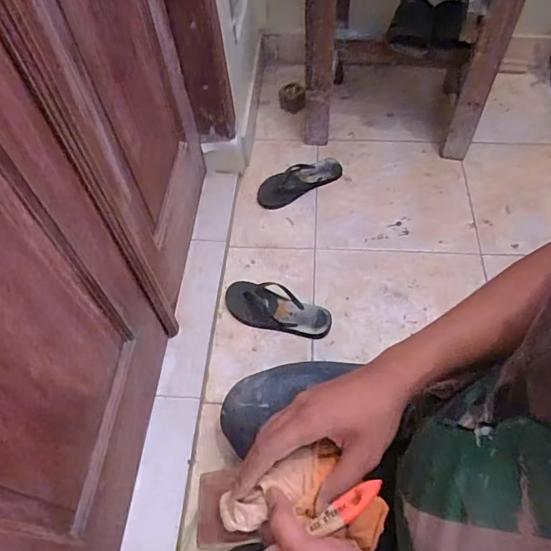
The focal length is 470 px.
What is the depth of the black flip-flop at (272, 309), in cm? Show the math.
Edge pixels: (224, 298), (332, 320)
Actual size: about 24.6 cm
Size in pixels = sqrt((332 - 224)^2 + (320 - 298)^2) = 110 px
Depth = focal length * actual size / size in pixels = 470 * 24.6 / 110 = 105.1 cm
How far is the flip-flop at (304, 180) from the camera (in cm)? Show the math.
Edge pixels: (257, 203), (339, 161)
Actual size: about 24.6 cm
Size in pixels = sqrt((339 - 257)^2 + (203 - 161)^2) = 92 px
Depth = focal length * actual size / size in pixels = 470 * 24.6 / 92 = 125.7 cm
